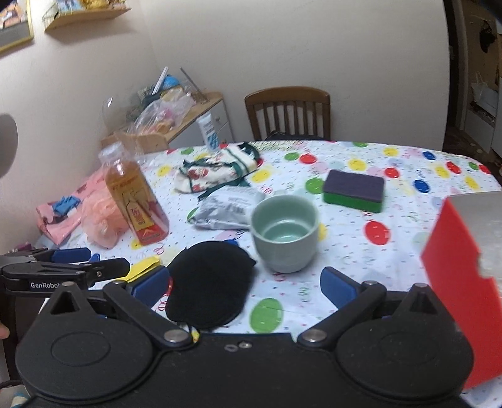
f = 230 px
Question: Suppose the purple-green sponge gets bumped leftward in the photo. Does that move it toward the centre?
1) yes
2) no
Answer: 1)

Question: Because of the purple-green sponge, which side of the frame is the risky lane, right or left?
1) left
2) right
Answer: 2)

